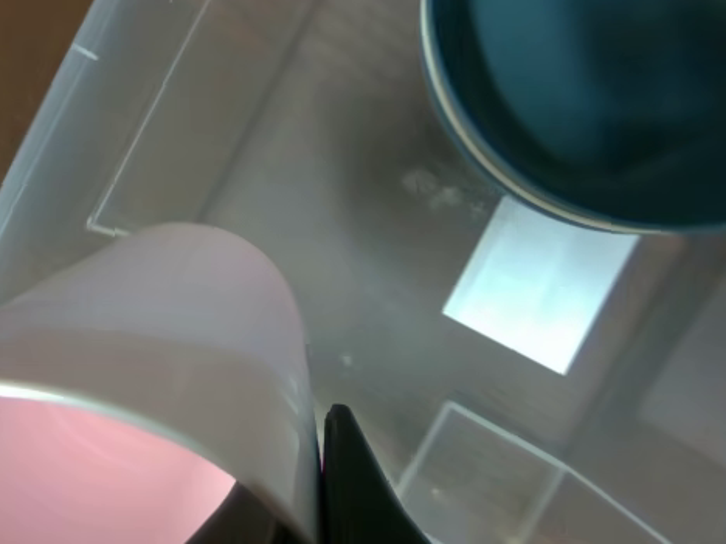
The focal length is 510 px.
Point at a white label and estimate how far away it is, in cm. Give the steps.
Pixel: (539, 296)
Edge pixels: (478, 242), (601, 308)
Size in pixels = √((601 - 478)² + (308 - 242)²) = 140 px
Real size ≈ 7.2 cm
Depth = focal length × real size / size in pixels = 510 × 7.2 / 140 = 26.2 cm
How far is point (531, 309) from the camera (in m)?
0.265
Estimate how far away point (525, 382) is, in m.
0.268
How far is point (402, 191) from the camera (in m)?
0.273
